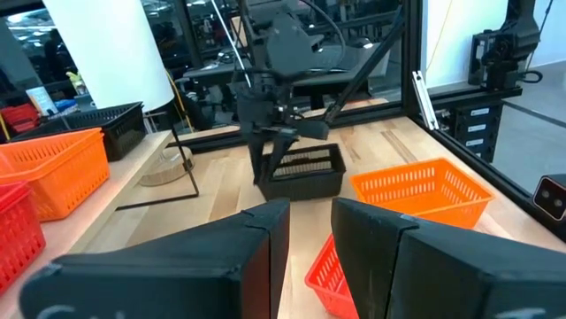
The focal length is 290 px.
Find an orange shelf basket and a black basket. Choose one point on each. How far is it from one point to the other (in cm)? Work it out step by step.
Orange shelf basket: at (59, 162), depth ~ 28.7 cm
Black basket: at (307, 176), depth ~ 47.9 cm
Difference in the image plane ~ 26.6 cm
Depth difference = 47.9 - 28.7 = 19.2 cm
Straight-line distance = sqrt(difference in the image plane**2 + depth difference**2) = sqrt(26.6**2 + 19.2**2) = 32.8 cm
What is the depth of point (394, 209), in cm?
43.8
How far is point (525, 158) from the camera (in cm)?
169.9
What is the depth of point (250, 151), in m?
0.49
